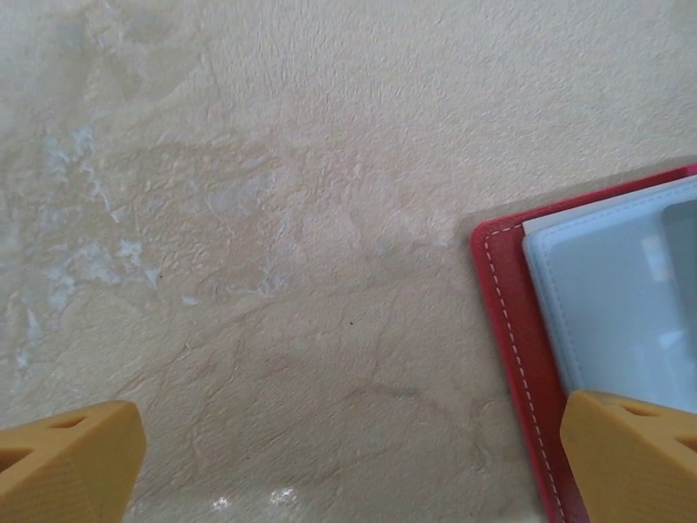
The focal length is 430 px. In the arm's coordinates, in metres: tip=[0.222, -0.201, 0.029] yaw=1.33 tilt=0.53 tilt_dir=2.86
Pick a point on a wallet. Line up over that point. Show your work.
Wallet: pixel (538, 392)
Going straight down, the gripper lands at: (346, 396)
Error right in the picture ≈ 0.048 m
Error up in the picture ≈ 0.002 m
Picture right, in the arm's axes = (cos(yaw), sin(yaw)) = (cos(1.33), sin(1.33)) = (0.238, 0.971)
Picture up, in the arm's axes = (-sin(yaw), cos(yaw)) = (-0.971, 0.238)
Move = error right × picture right + error up × picture up = 0.048 × (0.238, 0.971) + 0.002 × (-0.971, 0.238) = (0.009, 0.047) m
Target = tip + move = (0.222, -0.201) + (0.009, 0.047) = (0.231, -0.154) m
Length of the move = √(0.009² + 0.047²) = 0.048 m
Lined up already (within 0.02 m)? 0.048 ≥ 0.02, so no
